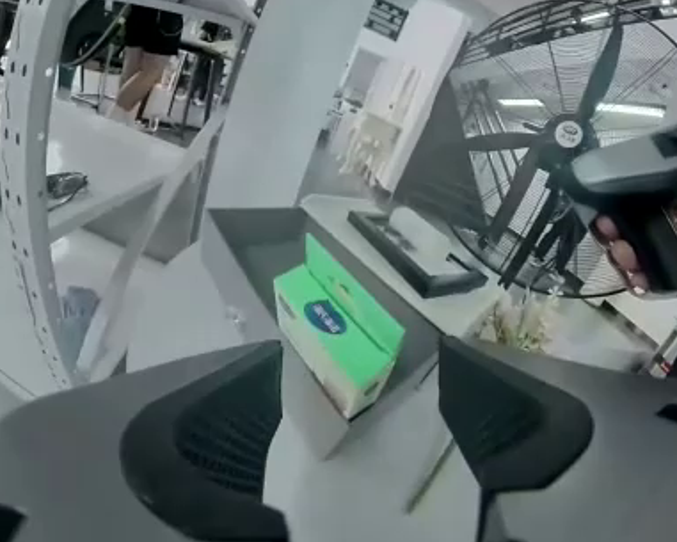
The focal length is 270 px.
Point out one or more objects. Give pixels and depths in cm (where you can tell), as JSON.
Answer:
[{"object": "container", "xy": [251, 242], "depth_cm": 31.8}, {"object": "package", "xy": [343, 334]}]

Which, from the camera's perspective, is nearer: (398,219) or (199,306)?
(199,306)

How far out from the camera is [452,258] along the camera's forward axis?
1.038ft

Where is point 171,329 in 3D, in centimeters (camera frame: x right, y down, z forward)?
(-14.2, 5.5, 22.0)

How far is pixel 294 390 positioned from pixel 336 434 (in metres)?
0.037

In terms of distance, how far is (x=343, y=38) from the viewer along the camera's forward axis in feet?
1.533

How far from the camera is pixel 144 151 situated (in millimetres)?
563

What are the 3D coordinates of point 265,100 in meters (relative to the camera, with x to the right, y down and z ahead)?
(-0.174, -0.379, 0.524)

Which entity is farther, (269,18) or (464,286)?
(269,18)

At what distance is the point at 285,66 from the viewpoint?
486 millimetres

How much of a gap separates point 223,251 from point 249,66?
0.497 meters

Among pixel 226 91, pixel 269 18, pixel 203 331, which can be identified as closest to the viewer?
pixel 203 331

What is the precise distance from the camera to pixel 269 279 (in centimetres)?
29.2

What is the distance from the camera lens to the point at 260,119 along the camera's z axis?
549 millimetres

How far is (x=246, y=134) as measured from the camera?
22.14 inches

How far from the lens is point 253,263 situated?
0.304 m

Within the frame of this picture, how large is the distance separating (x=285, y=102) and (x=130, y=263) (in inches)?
18.70

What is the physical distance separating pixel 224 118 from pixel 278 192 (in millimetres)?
233
